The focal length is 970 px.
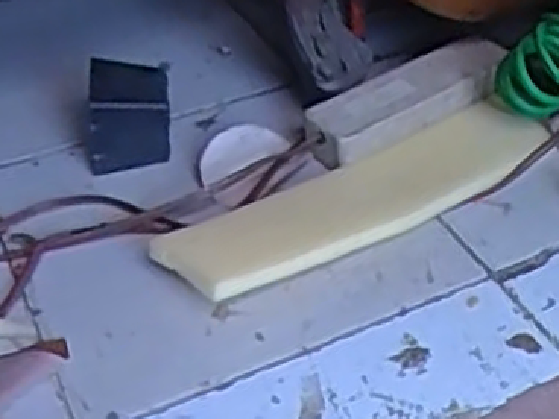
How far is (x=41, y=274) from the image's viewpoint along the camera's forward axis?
708 mm

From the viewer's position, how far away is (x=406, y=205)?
2.345ft

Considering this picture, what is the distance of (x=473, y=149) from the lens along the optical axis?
75.7 cm

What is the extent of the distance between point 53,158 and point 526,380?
0.419 metres

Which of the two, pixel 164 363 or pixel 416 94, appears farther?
pixel 416 94

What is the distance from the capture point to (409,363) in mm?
627

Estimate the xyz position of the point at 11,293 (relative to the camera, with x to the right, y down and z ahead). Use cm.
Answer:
(-18.4, 5.8, 69.0)

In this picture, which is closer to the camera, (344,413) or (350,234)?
(344,413)

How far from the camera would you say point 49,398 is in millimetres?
622

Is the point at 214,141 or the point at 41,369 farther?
the point at 214,141

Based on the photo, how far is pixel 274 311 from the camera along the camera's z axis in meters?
0.668

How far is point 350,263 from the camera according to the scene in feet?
2.276

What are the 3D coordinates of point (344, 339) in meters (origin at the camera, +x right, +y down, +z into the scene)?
(0.043, 0.087, 0.649)

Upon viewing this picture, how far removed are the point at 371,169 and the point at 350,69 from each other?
9.8cm

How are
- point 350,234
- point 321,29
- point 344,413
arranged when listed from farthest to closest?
point 321,29, point 350,234, point 344,413

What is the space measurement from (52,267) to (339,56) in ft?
0.906

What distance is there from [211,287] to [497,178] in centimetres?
25.2

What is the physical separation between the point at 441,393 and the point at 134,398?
191 millimetres

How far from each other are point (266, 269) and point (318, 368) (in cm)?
8.0

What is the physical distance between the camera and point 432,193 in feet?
2.384

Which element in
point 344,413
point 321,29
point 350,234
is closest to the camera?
point 344,413

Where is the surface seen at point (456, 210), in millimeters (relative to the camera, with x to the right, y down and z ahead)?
(134, 1, 728)

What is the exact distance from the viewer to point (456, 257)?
2.271 ft
